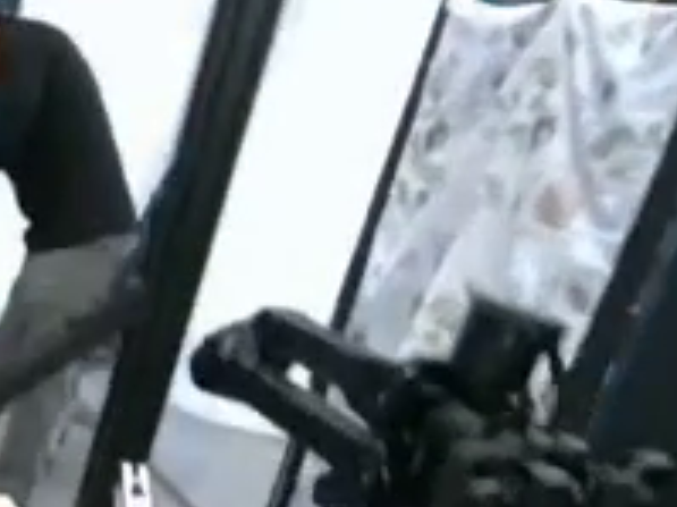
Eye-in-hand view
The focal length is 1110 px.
Q1. how far is the spot at pixel (x=491, y=253) from the spot at pixel (x=501, y=171) in real life
Report lengths in feet.
A1. 0.9 ft

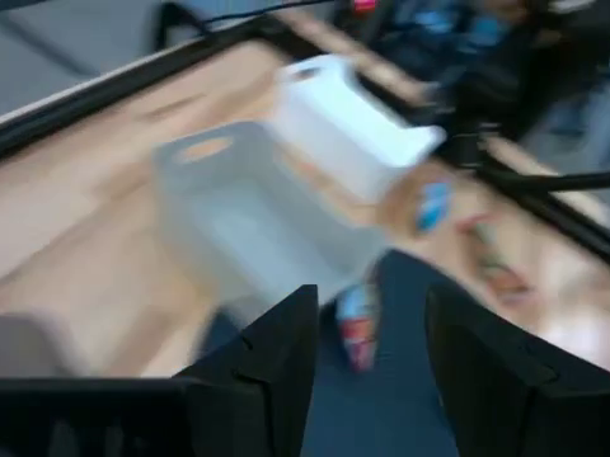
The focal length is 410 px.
Q2. how far is the spot at pixel (x=309, y=72) from the spot at pixel (x=273, y=413) in real life
Report lengths in feet.
A2. 1.9 ft

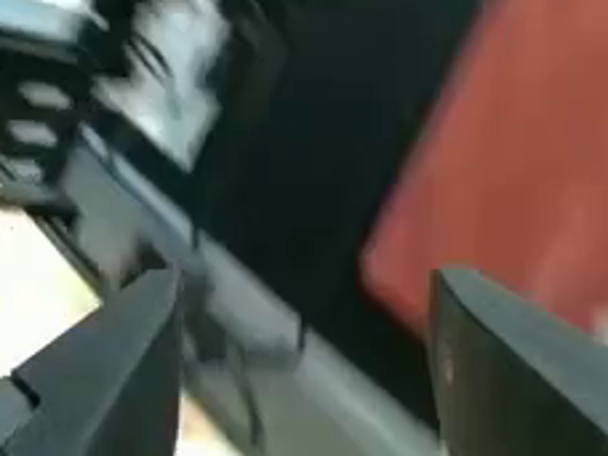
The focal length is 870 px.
Q3. how far is the spot at pixel (x=345, y=380) from the spot at pixel (x=6, y=257) in real life
Report lengths in feet.
A3. 6.1 ft

